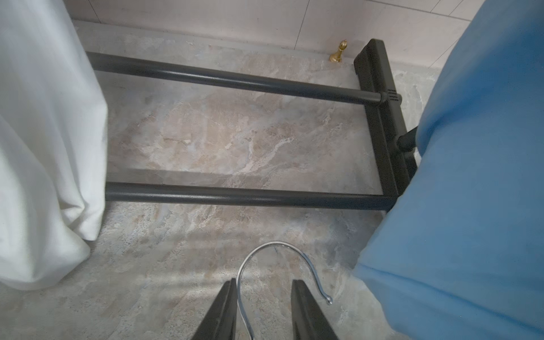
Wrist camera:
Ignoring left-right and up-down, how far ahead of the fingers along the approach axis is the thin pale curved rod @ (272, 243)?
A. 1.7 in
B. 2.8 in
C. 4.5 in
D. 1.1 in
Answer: C
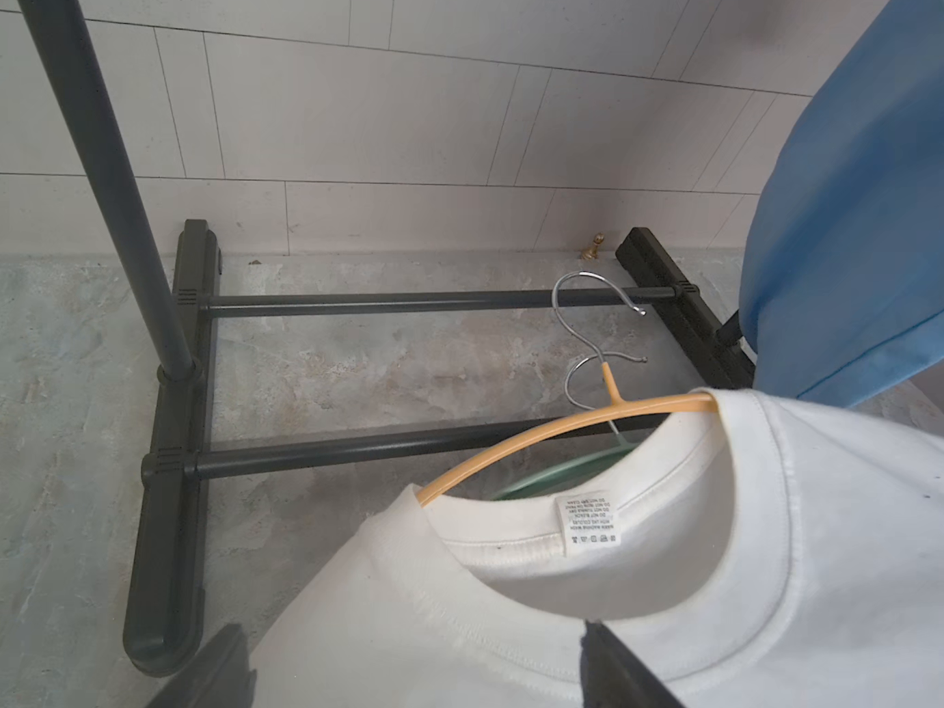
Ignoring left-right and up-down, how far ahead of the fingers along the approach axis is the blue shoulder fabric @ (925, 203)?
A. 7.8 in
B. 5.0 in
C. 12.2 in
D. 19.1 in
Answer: A
